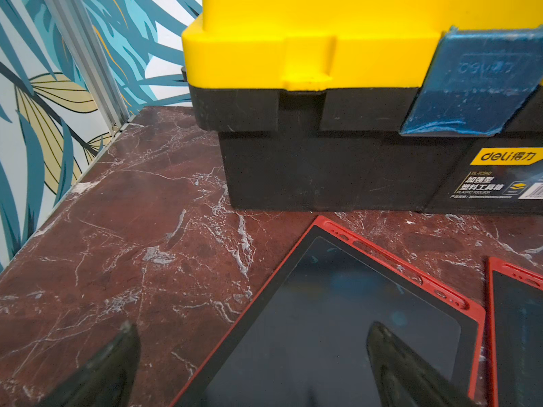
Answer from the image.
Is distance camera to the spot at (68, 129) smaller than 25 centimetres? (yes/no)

No.

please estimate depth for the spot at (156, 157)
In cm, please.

30.8 centimetres.

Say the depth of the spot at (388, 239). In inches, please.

9.2 inches.

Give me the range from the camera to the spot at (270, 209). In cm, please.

24.3 centimetres.

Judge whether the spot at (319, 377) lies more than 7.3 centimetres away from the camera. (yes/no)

Yes.

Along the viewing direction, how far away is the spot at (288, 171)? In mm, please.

202 millimetres.

